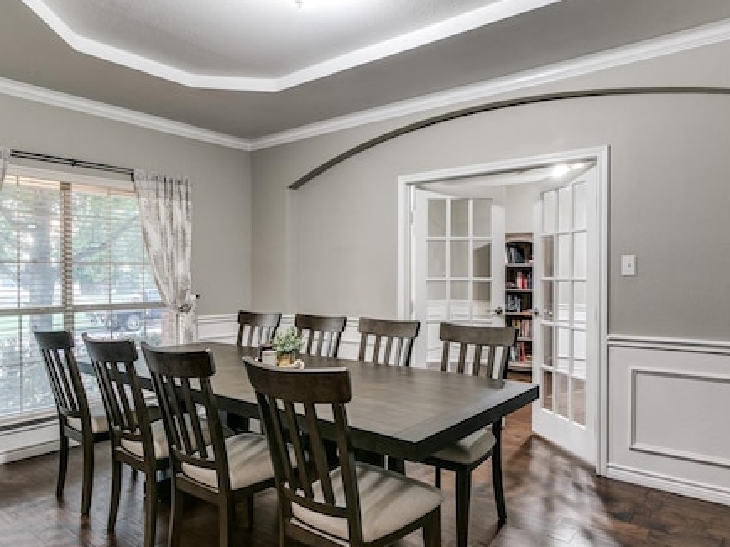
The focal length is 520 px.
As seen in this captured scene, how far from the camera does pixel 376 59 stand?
3.13 m

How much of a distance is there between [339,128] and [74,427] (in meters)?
2.86

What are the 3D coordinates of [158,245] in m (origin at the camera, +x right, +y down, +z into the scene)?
(-1.66, -0.22, 4.23)

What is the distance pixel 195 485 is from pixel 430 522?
0.98 m

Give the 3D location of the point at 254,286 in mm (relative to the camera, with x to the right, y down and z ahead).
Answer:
(-1063, 124, 5032)

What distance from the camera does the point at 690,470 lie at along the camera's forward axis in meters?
2.74

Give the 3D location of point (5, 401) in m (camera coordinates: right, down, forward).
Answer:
(-2.41, 0.87, 3.56)

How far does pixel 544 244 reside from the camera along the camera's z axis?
12.3 ft

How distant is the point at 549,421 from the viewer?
3679mm

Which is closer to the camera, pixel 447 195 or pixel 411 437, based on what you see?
pixel 411 437

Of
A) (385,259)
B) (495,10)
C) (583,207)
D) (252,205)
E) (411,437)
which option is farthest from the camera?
(252,205)

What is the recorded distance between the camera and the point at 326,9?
8.88 feet

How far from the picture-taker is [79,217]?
391 centimetres

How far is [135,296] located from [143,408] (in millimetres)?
2226

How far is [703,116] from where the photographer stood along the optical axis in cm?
273

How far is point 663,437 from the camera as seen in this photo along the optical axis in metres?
2.84

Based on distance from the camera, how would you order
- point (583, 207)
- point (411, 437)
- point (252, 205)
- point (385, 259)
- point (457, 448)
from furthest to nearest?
point (252, 205) → point (385, 259) → point (583, 207) → point (457, 448) → point (411, 437)

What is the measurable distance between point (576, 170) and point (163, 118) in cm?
324

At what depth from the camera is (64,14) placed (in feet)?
9.21

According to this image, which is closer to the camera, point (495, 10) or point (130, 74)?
point (495, 10)

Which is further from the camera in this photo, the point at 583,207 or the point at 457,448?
the point at 583,207

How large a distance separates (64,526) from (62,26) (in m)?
2.61

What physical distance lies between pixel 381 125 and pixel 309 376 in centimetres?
297
